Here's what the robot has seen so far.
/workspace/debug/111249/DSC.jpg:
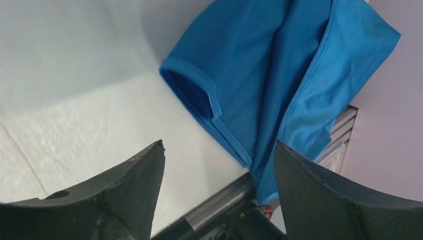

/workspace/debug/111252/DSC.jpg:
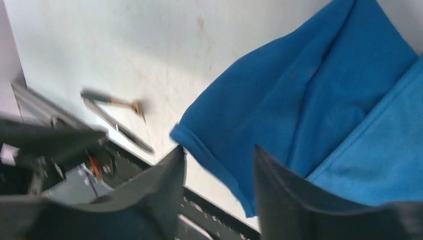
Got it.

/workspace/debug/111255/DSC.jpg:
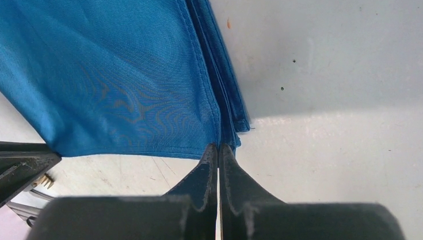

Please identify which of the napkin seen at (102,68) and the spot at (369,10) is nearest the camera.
The spot at (369,10).

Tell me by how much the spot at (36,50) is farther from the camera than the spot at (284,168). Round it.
2 inches.

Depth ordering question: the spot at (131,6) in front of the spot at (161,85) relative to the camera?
Yes.

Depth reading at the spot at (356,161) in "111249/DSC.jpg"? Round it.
20 inches.

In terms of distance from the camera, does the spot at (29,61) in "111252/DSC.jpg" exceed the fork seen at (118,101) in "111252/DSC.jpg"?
Yes.

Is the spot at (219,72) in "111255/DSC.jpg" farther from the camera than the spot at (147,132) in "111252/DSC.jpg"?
No.

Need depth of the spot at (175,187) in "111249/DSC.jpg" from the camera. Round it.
10 inches.

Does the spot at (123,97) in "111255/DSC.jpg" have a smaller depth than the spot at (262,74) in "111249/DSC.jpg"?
Yes.

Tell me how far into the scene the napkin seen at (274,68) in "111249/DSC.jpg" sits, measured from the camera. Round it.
10 inches.

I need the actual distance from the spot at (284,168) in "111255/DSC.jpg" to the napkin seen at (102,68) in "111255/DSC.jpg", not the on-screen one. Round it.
6 inches.

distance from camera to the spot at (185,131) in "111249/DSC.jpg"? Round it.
9 inches.

